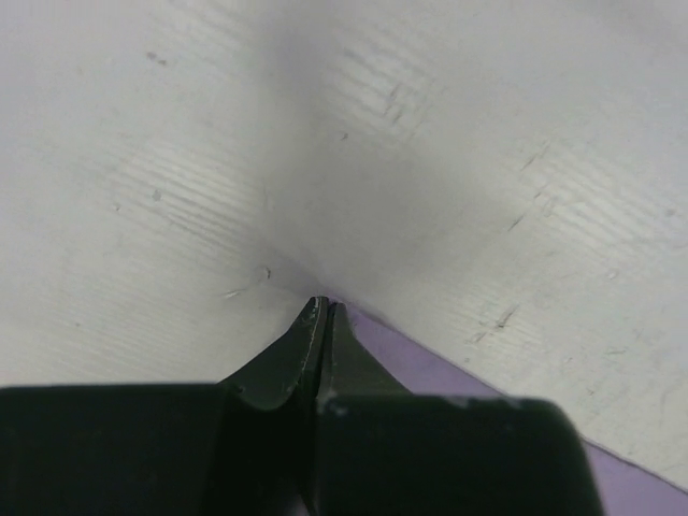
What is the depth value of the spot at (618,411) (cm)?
Around 20.2 cm.

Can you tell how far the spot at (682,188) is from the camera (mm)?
Estimated at 150 mm.

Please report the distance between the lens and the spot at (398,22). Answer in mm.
118 mm.

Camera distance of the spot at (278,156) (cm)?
Approximately 13.2 cm.

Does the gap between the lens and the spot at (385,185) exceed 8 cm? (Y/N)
Y.

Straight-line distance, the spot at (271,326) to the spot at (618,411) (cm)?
17.3 cm

